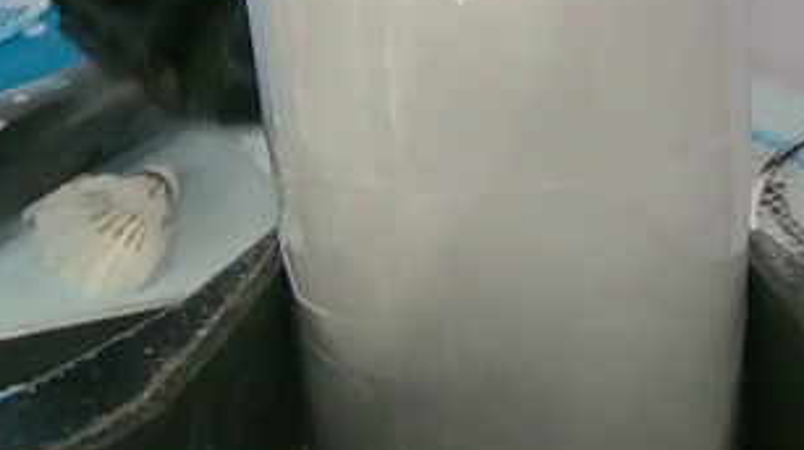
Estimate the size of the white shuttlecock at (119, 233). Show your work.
True span ≈ 6.5 cm
Edges: (41, 243), (168, 227)
Span in pixels = sqrt((168 - 41)^2 + (243 - 227)^2) = 128 px
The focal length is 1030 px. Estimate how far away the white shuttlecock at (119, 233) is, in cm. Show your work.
Depth = focal length * true span / span in pixels = 1030 * 6.5 / 128 = 52.3 cm
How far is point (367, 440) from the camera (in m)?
0.115
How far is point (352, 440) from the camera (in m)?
0.117
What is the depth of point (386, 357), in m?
0.110
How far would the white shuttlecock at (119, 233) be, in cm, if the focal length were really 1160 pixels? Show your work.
Depth = focal length * true span / span in pixels = 1160 * 6.5 / 128 = 58.9 cm
